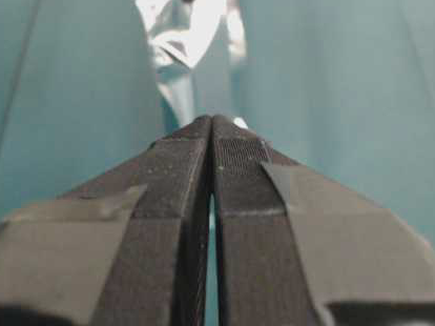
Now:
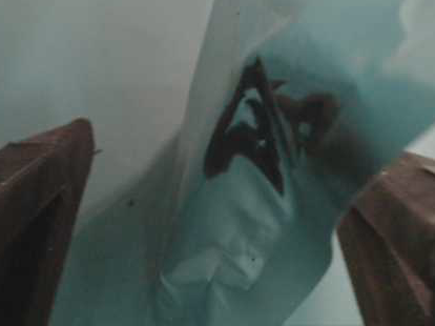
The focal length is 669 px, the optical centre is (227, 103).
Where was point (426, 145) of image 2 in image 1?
[299, 160]
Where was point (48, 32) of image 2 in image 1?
[119, 158]
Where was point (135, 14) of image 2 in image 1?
[154, 140]
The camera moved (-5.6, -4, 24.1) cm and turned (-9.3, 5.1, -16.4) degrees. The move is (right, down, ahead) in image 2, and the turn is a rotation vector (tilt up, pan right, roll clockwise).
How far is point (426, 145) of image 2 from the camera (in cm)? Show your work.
Same point in image 1: (299, 160)
Lens distortion: small
Corrected for the turn = (299, 160) rotated by (9.3, -5.1, 16.4) degrees = (236, 62)
Shift in x = 236 - 426 = -190 px
Pixels from centre = 236 - 227 = 9 px
Depth = (focal length * move right - pixels from centre * move ahead) / shift = (669 * (-5.6) - 9 * 24.1) / (-190) = (-3746.4 - 216.9) / (-190) = -3963.3 / (-190) = 20.9 cm
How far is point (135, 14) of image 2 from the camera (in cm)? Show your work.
Same point in image 1: (154, 140)
Lens distortion: small
Corrected for the turn = (154, 140) rotated by (9.3, -5.1, 16.4) degrees = (101, 1)
Shift in x = 101 - 135 = -34 px
Pixels from centre = 101 - 227 = -126 px
Depth = (focal length * move right - pixels from centre * move ahead) / shift = (669 * (-5.6) - (-126) * 24.1) / (-34) = (-3746.4 - (-3036.6)) / (-34) = -709.8 / (-34) = 20.9 cm
